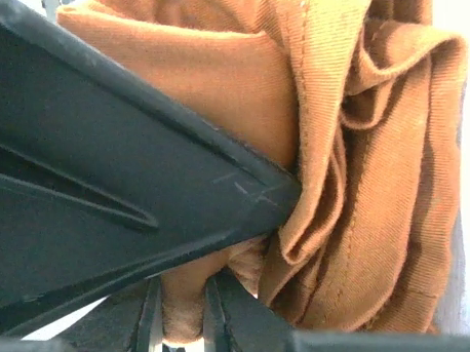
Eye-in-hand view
Operator: L/R offset to the fabric at <299, 50> from the tips? Report lengths in cm.
Robot: right: 2.3 cm
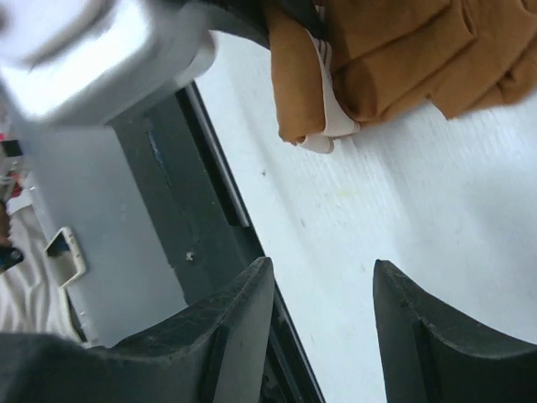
Operator: L/R offset to the fabric at <463, 54> from the tips? Report lengths in cm.
Robot: right: 6.2 cm
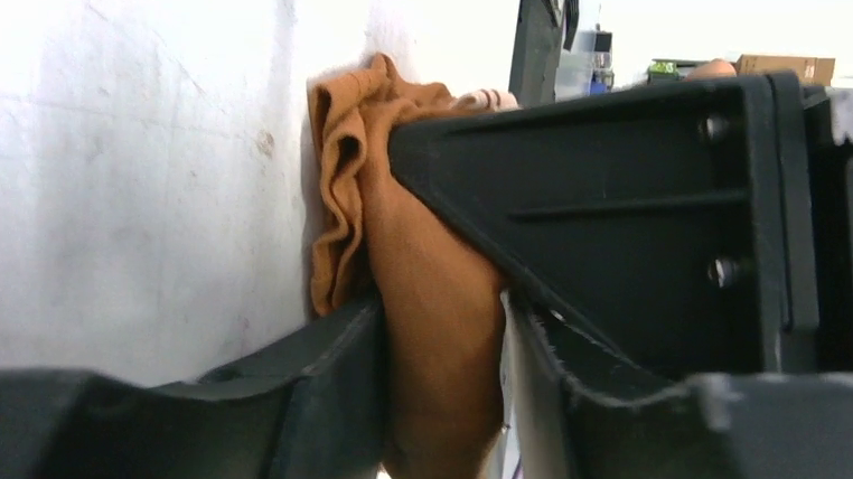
Operator: L/R offset to the fabric at <386, 242> from the tips? Report lengths in cm.
Robot: left: 1.3 cm
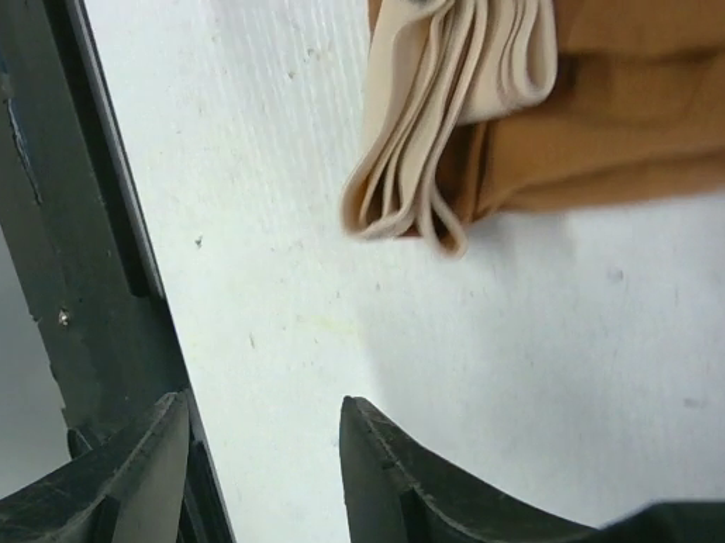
Operator: L/R offset to the fabric at <710, 97> from the tips? Report lengths in cm.
Robot: right: 9.0 cm
